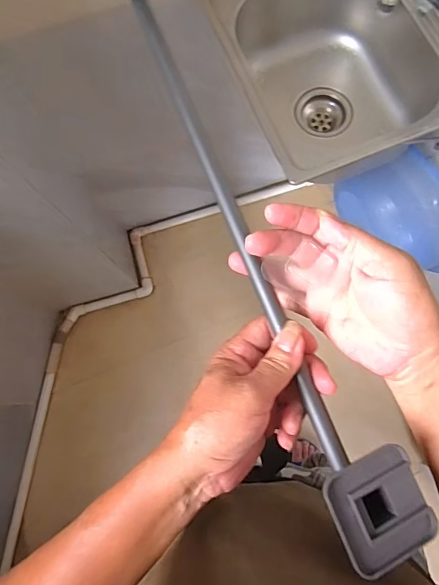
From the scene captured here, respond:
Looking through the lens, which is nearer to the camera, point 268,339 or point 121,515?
point 121,515

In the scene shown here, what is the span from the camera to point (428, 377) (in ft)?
0.97

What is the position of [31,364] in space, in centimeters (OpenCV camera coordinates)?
(-52.8, 19.9, 131.7)

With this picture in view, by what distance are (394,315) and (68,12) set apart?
2.770 ft

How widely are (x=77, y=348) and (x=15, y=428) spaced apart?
0.28 meters

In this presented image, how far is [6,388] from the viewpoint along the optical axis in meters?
1.23

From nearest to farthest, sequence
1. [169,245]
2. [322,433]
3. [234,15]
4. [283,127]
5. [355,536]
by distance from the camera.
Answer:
[355,536] < [322,433] < [234,15] < [283,127] < [169,245]

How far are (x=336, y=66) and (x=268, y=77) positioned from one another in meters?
0.15

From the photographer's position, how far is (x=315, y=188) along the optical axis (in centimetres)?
146.4

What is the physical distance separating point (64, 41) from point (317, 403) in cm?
84.9

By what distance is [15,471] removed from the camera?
133.2cm

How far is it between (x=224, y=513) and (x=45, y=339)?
114.0 cm

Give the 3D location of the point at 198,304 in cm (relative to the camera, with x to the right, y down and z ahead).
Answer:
(-6.8, 3.7, 157.4)

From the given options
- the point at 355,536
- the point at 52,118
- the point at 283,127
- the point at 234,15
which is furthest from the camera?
the point at 52,118

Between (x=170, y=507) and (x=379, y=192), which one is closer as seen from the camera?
(x=170, y=507)

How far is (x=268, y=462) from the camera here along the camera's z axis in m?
0.42

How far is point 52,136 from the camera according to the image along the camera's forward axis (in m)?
0.95

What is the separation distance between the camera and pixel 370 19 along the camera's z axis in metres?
0.76

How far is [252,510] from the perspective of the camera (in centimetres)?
33.2

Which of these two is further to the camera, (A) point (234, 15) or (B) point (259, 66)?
(B) point (259, 66)

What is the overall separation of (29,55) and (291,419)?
2.633 ft

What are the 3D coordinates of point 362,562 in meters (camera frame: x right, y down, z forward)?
(0.086, 0.160, 0.267)

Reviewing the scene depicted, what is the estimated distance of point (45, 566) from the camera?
0.29 meters
